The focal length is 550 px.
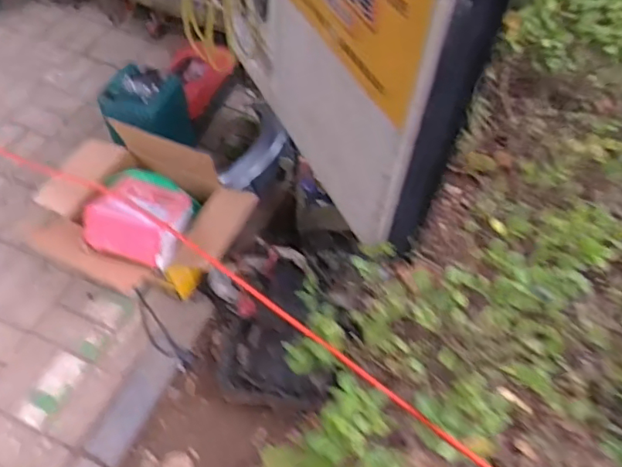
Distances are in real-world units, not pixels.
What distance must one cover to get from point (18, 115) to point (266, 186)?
0.896 m

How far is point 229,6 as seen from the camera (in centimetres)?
135.2

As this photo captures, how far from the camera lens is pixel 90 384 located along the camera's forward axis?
1.353 metres

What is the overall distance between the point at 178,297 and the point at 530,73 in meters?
1.194

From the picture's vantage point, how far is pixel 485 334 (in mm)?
1003

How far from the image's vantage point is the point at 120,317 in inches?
57.13

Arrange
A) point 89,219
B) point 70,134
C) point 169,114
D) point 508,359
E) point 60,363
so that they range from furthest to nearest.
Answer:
point 70,134
point 169,114
point 60,363
point 89,219
point 508,359

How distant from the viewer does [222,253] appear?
137.6cm

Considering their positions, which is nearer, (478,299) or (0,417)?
(478,299)

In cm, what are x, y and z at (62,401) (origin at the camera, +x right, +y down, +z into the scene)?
(-60.3, 40.9, 132.8)

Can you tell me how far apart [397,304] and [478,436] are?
267mm

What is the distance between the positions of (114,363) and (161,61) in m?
1.176

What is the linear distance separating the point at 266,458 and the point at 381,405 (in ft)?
1.533

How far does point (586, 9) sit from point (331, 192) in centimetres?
89.1

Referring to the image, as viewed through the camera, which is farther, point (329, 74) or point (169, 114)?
point (169, 114)

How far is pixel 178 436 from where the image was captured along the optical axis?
132.7 centimetres

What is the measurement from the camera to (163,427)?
52.42 inches

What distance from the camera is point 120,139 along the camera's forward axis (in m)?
1.499

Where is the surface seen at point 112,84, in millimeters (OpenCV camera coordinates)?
(-535, -401, 1471)

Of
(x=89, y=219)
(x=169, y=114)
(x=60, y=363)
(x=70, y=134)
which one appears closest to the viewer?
(x=89, y=219)

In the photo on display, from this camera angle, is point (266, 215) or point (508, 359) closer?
point (508, 359)

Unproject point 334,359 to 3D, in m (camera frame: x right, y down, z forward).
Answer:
(0.045, 0.237, 1.032)

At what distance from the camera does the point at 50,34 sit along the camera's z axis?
6.434ft
